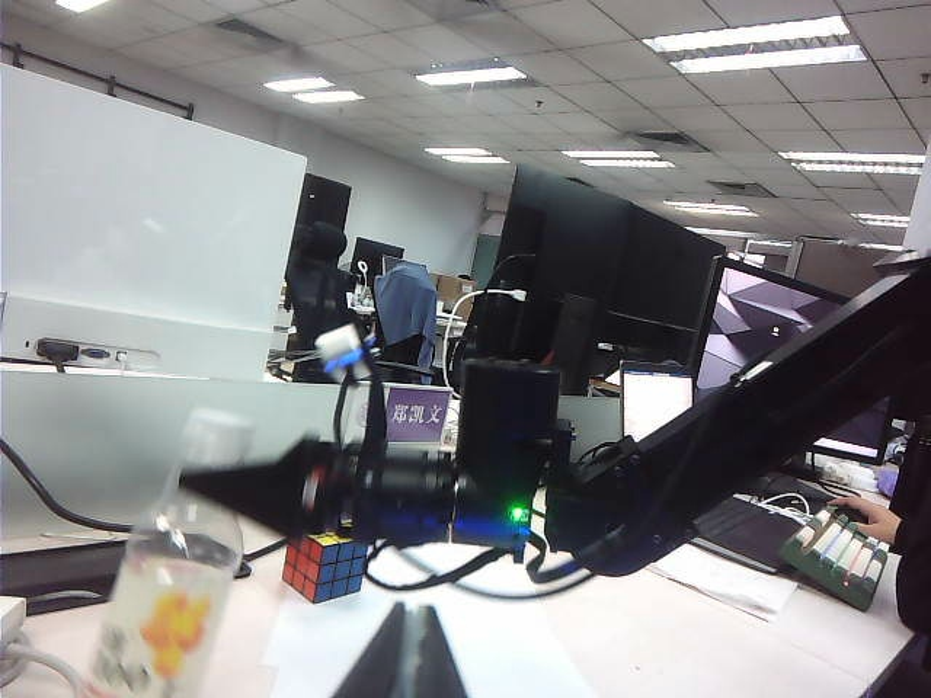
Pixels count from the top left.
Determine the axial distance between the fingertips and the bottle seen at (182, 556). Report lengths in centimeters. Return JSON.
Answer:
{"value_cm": 20}
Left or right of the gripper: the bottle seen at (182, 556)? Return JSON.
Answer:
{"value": "left"}
